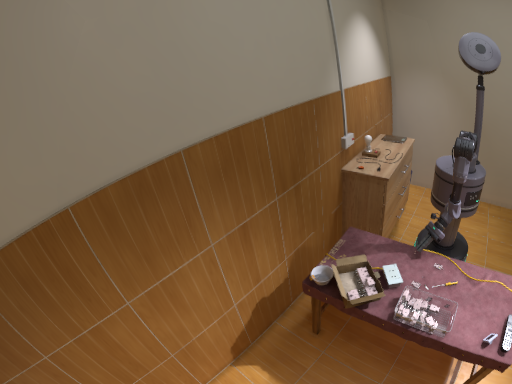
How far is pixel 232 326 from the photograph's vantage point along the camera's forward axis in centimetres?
120.1

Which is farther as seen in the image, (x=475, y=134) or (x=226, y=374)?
(x=226, y=374)

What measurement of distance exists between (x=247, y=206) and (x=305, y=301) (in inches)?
37.12

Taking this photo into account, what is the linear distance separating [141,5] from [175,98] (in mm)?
335

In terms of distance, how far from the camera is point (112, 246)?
69.0 cm

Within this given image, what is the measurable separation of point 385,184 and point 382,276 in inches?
26.23

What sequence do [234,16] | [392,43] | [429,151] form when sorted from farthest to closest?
1. [429,151]
2. [392,43]
3. [234,16]

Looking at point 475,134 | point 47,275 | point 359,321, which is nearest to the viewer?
point 47,275

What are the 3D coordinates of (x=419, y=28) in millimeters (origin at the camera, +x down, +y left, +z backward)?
(-1602, -1602, -1745)

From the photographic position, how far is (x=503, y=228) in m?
1.583

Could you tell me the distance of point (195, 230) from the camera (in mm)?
916

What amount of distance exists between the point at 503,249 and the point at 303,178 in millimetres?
1972

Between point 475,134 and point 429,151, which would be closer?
point 475,134

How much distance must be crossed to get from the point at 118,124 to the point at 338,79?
1.331 meters

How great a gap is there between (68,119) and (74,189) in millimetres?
194

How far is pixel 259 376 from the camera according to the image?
3.848 ft

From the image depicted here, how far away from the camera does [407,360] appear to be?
1.028m

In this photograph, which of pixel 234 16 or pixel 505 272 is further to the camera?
pixel 505 272

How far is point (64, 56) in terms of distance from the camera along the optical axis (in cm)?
46.7

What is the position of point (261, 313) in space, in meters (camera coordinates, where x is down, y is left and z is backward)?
(0.713, -0.032, -1.367)

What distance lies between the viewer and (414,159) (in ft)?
8.086

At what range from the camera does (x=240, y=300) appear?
120.0cm

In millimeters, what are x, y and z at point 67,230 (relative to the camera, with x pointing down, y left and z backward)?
(110, 537, -576)
